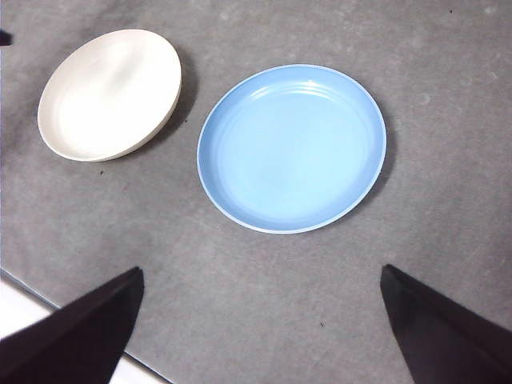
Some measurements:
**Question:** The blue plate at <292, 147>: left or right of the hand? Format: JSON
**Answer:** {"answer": "right"}

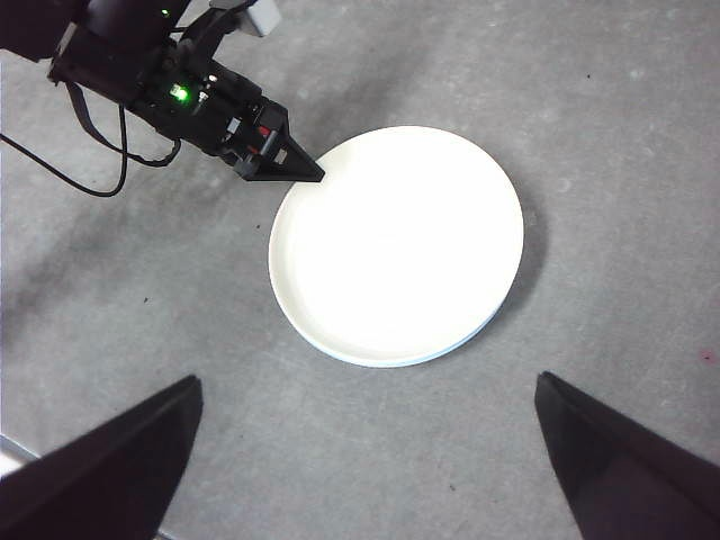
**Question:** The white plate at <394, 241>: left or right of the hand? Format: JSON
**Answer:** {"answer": "right"}

